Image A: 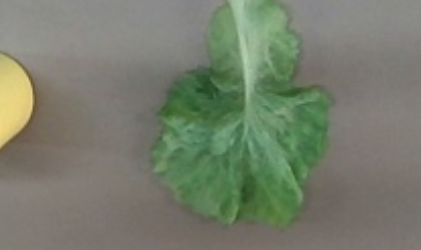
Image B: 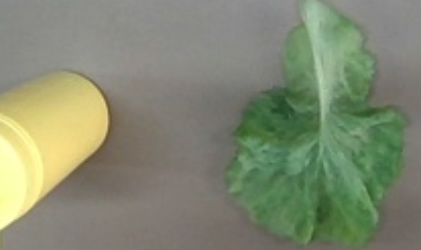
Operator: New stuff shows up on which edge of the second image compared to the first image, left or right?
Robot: left
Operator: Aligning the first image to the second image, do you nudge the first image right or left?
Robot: right
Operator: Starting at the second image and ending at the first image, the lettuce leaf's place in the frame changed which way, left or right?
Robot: left
